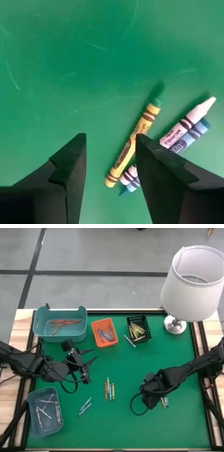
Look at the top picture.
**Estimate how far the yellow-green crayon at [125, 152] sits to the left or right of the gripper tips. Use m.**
0.01 m right

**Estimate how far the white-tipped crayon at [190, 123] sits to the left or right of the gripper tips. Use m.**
0.05 m right

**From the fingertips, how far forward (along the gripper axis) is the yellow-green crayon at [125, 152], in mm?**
36 mm

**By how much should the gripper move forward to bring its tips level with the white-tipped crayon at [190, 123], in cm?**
3 cm

